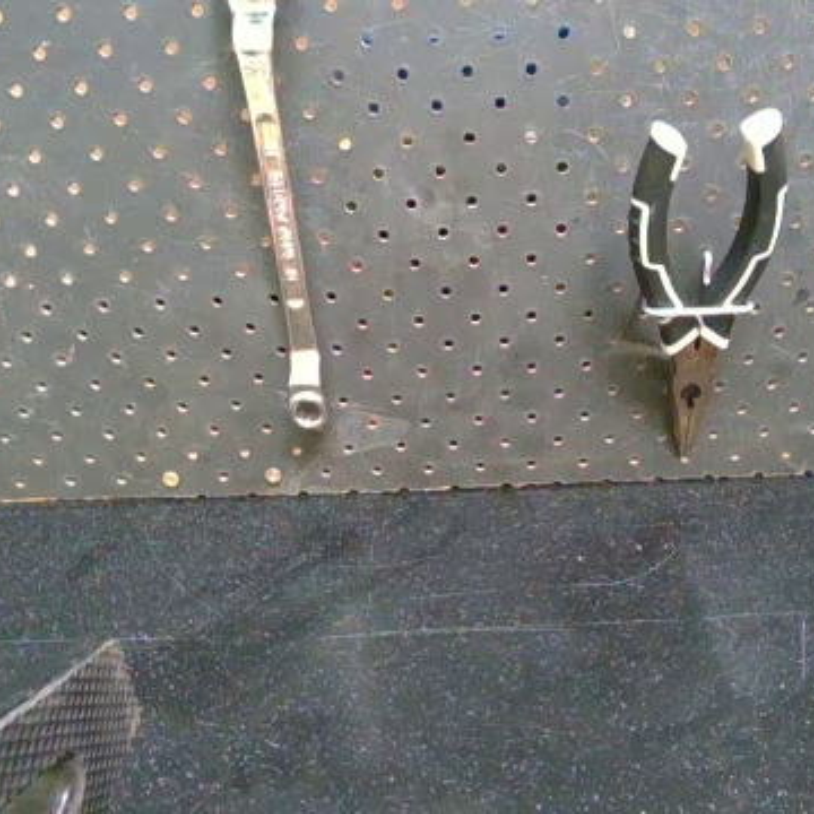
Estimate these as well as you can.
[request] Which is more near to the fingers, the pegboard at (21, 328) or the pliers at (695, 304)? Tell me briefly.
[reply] the pliers
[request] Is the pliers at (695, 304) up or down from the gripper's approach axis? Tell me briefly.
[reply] It's down in the gripper's frame.
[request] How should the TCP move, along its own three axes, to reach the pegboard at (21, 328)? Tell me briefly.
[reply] Move 0.221 m left, 0.043 m down and 0.233 m forward.
